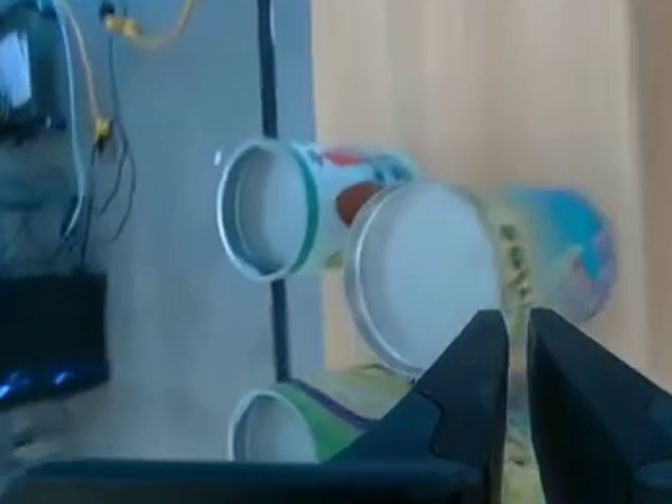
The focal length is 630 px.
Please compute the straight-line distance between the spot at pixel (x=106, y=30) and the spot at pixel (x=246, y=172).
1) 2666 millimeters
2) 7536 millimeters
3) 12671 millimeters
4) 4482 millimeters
1)
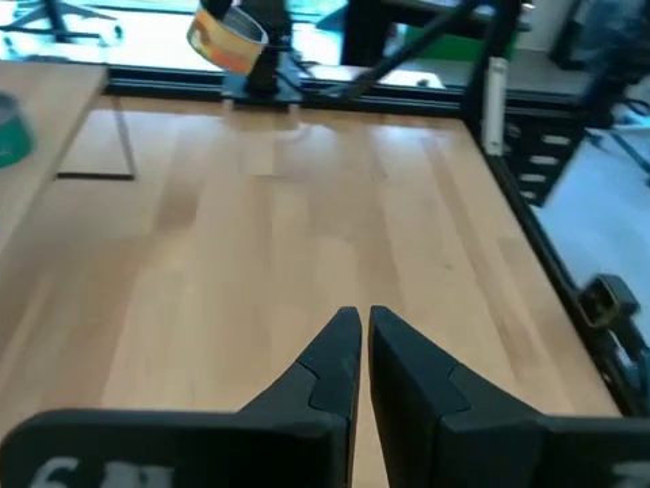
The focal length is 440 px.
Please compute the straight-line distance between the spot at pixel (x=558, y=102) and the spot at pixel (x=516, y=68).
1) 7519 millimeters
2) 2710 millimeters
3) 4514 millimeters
2)
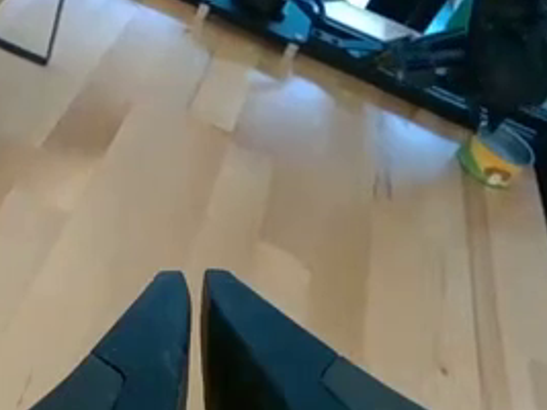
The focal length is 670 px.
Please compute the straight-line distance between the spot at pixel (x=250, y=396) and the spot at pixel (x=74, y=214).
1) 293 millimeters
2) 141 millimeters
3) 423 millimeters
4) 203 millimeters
3)
